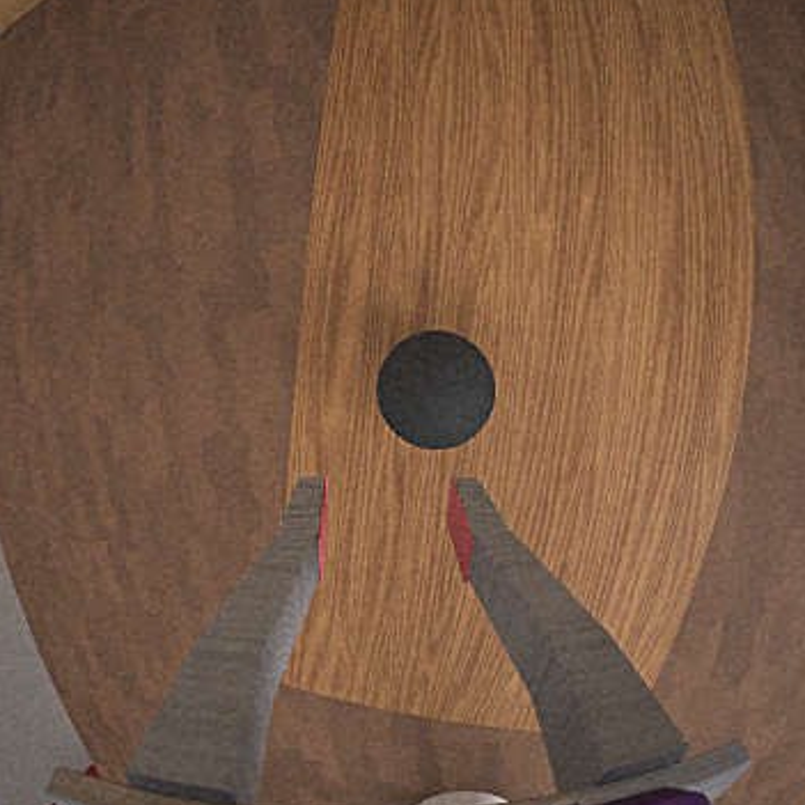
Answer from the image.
* **gripper approach distance the ball at pixel 436,391 (cm):** 6.1
* **the ball at pixel 436,391 horizontal side vs hand:** right
* **remaining end effector advance to the spot at 290,365 (cm):** 13.6
* **the spot at 290,365 lateral position vs fingertips (cm):** 4.8 left
* **the spot at 565,280 forward offset from fingertips along the approach axis (cm):** 11.2
* **the spot at 565,280 left/right of gripper:** right
